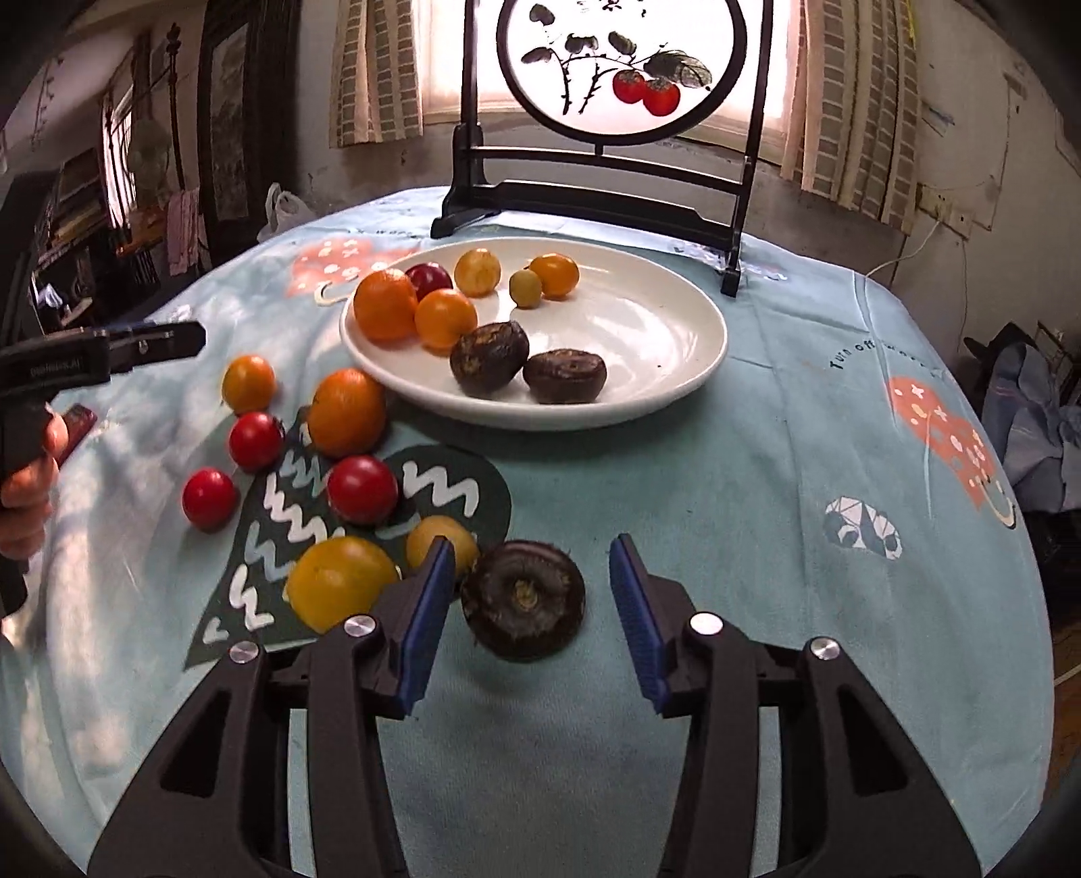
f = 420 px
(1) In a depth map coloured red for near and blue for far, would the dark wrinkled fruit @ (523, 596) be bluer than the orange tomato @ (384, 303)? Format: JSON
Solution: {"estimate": "no"}
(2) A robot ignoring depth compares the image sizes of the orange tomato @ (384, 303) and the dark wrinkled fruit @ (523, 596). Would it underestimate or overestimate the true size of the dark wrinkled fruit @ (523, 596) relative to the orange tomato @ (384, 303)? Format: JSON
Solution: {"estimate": "overestimate"}
